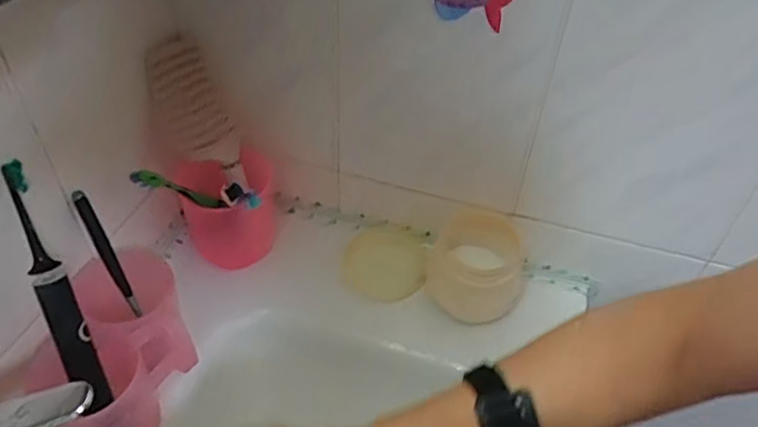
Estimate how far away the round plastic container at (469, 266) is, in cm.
63.1
